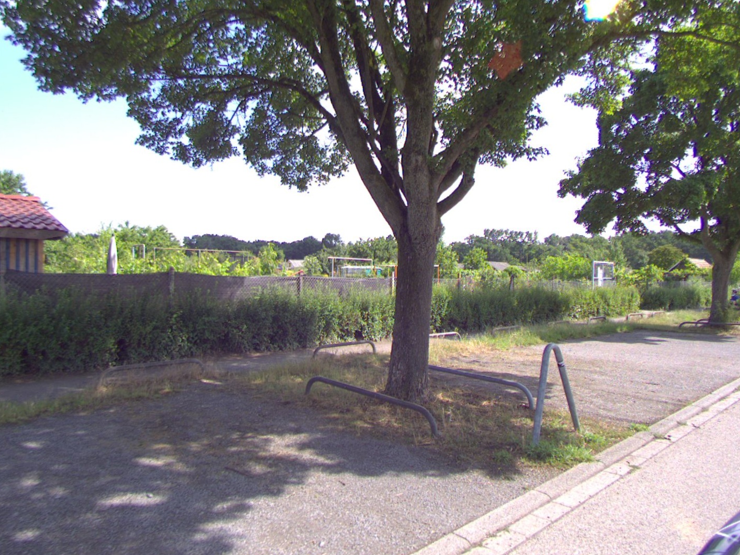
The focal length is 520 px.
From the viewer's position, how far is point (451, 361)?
924cm

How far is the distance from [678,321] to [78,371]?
1925 cm

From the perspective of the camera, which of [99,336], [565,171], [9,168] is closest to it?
[99,336]

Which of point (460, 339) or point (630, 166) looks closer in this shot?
point (460, 339)

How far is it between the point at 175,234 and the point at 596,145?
33318mm

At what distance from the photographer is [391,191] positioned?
5.94 m

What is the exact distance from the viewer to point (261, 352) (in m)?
9.99

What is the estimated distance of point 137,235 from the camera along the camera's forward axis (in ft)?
126

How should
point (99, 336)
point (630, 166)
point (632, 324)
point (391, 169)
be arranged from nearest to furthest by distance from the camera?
point (391, 169) → point (99, 336) → point (630, 166) → point (632, 324)

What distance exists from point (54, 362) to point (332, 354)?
452 centimetres

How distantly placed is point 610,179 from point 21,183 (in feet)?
138

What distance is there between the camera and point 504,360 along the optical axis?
31.3 ft

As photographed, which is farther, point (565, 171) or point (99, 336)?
point (565, 171)

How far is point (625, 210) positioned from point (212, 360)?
44.9 feet

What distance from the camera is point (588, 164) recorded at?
16520mm

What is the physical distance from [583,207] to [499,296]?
558 centimetres

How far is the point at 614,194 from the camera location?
19.4 metres

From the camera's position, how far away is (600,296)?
22261 millimetres

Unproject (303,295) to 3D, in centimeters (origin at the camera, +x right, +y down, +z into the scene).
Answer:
(-148, 39, 1124)

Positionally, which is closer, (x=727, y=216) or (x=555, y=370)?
(x=555, y=370)

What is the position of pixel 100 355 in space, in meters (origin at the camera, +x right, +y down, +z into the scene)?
(-4.29, 1.19, 7.84)

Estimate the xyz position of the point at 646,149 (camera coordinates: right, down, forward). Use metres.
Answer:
(7.86, -3.52, 15.81)

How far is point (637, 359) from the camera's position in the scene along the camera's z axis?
10351 mm
